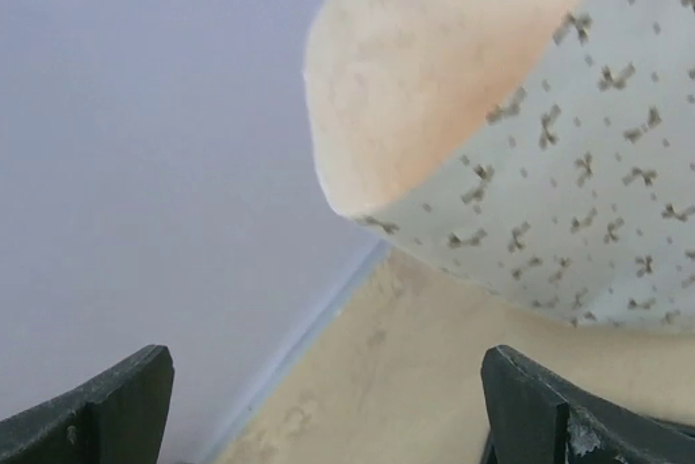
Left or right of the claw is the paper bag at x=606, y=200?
Right
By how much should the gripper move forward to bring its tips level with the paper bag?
5.3 in
